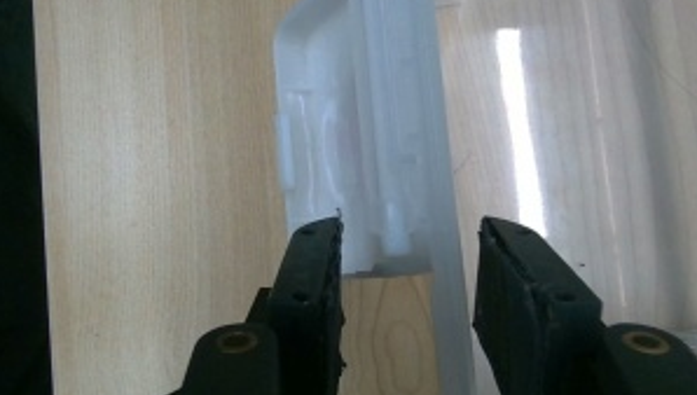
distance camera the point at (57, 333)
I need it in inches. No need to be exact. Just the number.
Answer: 7
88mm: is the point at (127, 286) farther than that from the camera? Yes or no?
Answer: Yes
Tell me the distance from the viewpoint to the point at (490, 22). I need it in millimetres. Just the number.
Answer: 183
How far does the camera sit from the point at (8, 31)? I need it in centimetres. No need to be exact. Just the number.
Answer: 32
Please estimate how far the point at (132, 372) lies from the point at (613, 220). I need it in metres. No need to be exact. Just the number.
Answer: 0.18
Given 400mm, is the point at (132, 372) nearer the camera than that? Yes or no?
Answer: Yes
